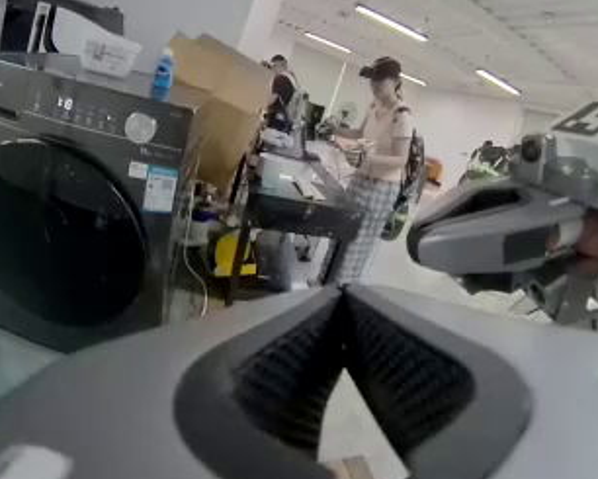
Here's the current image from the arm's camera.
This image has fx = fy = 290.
**What is the distance between the camera and the cardboard box located at (x=212, y=79)? Round it.**
4 ft

**Say the depth of the dark front-loading washing machine located at (x=71, y=214). Round it.**
2 ft

**whats closer to the camera the surface at (x=497, y=69) or the surface at (x=512, y=104)**
The surface at (x=497, y=69)

**Would you say the surface at (x=356, y=28) is behind the surface at (x=137, y=26), depth-wise, from the camera's view? Yes or no?**
Yes

**Tell me how far into the scene the surface at (x=106, y=214) sits, measured from the camera. Round it.**
2 ft

